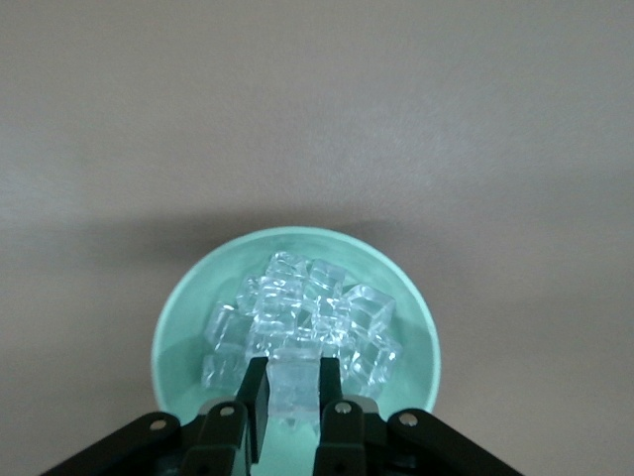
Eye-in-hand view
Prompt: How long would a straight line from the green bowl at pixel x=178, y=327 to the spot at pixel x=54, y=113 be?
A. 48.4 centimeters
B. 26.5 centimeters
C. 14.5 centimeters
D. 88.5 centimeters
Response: C.

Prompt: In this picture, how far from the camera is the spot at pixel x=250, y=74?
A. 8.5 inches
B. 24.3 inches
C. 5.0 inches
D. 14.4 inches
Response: A.

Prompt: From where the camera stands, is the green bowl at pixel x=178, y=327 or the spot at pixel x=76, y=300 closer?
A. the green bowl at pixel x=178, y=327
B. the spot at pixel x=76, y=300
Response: A.

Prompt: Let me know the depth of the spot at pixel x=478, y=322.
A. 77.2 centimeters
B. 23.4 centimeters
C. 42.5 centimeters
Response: B.

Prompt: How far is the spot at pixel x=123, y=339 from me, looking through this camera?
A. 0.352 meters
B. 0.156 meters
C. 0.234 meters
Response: C.

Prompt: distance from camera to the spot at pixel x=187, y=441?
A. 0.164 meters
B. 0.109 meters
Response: B.

